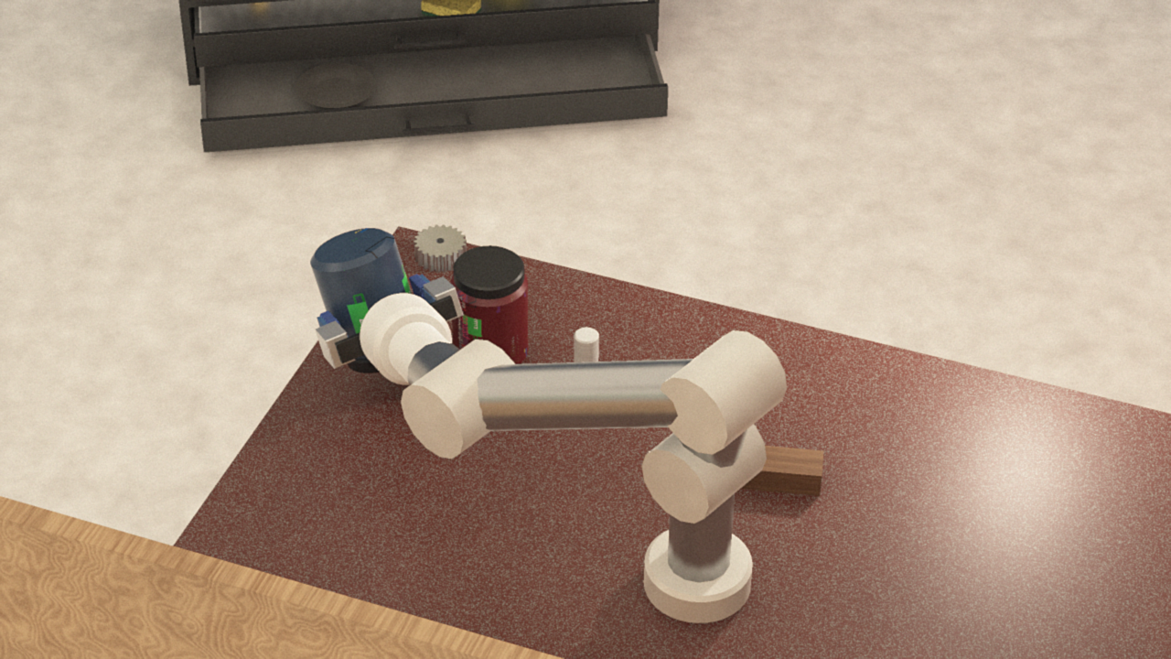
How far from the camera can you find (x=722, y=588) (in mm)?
2104

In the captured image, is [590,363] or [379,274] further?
[379,274]

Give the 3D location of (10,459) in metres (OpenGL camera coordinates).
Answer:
(-0.864, -0.196, -3.561)

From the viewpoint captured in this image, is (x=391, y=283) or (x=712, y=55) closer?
(x=391, y=283)

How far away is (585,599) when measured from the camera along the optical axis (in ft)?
7.020

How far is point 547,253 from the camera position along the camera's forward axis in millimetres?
3952

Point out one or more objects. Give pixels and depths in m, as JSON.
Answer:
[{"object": "gear", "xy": [439, 247], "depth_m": 2.491}]

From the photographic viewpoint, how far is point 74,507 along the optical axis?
348.6 centimetres

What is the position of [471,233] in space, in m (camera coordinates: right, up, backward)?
(-0.192, 0.161, -3.989)

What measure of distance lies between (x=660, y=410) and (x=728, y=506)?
13.5cm

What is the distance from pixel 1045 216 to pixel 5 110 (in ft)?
6.056

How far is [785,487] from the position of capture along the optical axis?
7.353 feet

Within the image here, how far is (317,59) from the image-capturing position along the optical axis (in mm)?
4347

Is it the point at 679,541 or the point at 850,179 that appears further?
the point at 850,179

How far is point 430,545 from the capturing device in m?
2.188

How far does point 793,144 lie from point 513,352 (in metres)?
1.922

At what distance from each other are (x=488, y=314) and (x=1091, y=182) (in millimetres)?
2065

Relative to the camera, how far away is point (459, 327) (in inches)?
92.12
